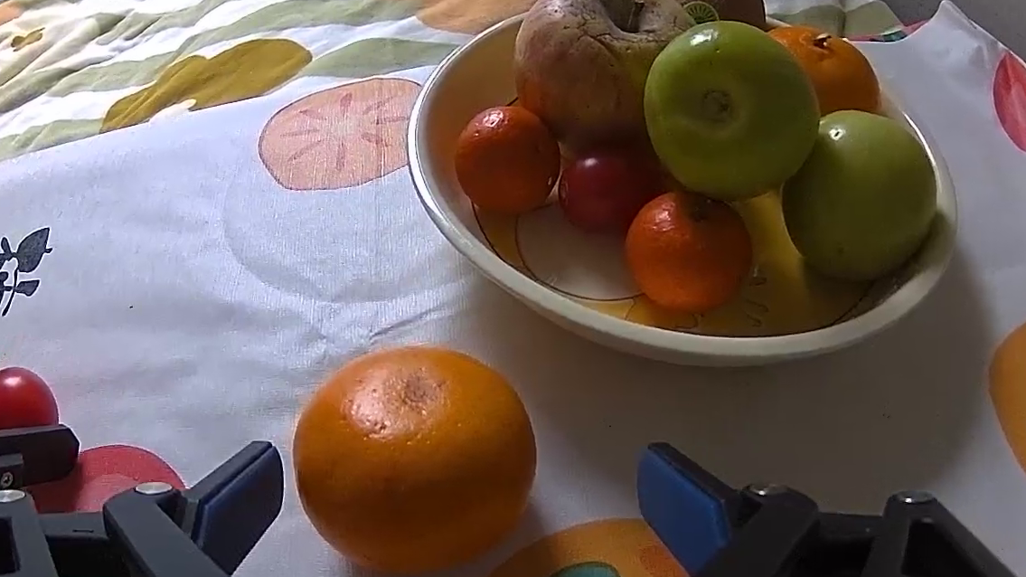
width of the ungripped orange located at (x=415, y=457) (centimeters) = 5.5
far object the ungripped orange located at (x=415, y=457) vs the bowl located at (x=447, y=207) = bowl
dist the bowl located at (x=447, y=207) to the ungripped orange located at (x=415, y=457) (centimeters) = 8.6
